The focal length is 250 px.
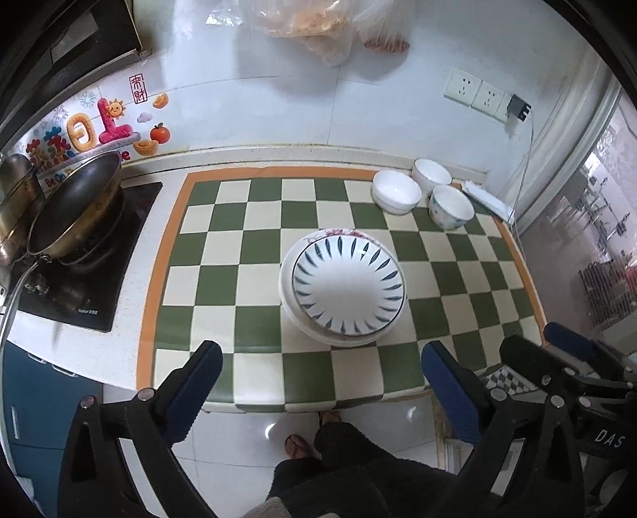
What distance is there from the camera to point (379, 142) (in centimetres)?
56.7

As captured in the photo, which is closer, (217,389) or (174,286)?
(217,389)

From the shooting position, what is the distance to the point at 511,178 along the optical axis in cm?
55.9

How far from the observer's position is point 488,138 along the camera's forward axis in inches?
20.44

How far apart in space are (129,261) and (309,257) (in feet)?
1.244

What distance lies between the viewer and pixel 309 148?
0.560m

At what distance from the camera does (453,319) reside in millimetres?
408

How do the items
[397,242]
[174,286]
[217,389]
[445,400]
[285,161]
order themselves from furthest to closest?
[285,161] → [397,242] → [174,286] → [217,389] → [445,400]

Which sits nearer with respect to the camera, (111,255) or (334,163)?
(111,255)

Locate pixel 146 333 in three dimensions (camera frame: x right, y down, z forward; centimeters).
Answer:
(-30.1, 10.8, 33.1)

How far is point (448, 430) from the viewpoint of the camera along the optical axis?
883 millimetres

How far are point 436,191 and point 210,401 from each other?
60.9cm

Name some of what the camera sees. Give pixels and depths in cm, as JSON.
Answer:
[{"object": "checkered mat", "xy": [222, 247], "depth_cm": 43.4}]

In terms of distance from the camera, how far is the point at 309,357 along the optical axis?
352 millimetres

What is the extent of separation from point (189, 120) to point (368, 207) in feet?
1.580

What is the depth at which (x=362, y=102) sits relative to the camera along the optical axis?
461mm

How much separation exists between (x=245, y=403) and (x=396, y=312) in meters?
0.264

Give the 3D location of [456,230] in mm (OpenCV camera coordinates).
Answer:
(327, -96, 527)
